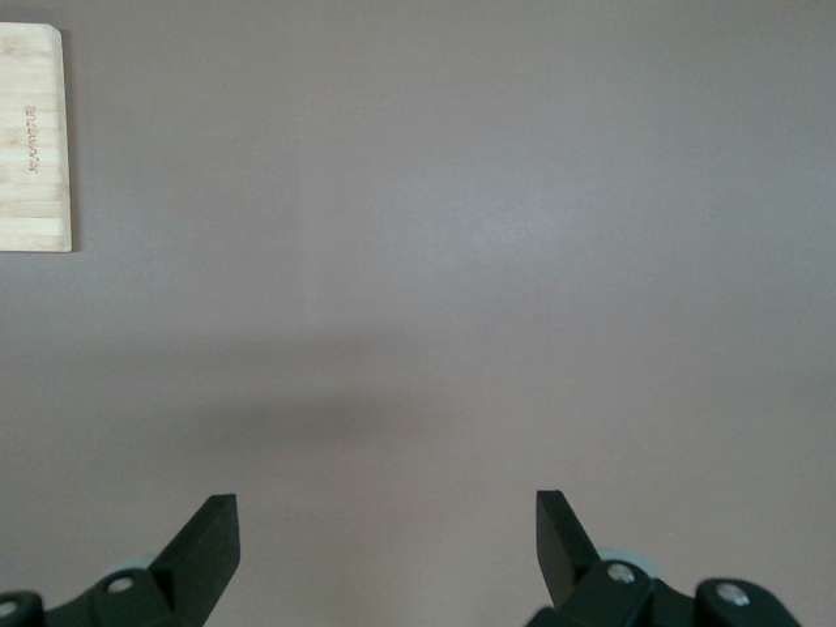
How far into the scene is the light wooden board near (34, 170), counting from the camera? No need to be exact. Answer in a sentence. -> The range from the camera to the light wooden board near (34, 170) is 54 cm.
